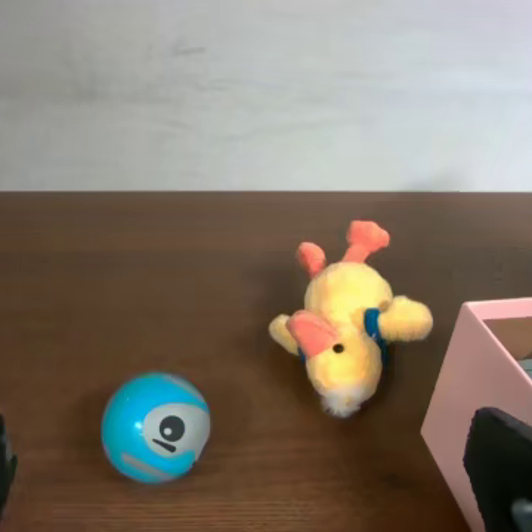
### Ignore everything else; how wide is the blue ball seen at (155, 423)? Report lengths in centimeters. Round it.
5 cm

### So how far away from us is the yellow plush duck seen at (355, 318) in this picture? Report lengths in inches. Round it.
13 in

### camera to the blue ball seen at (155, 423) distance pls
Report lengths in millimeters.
240 mm

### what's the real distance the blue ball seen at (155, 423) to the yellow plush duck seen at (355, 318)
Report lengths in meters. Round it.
0.15 m

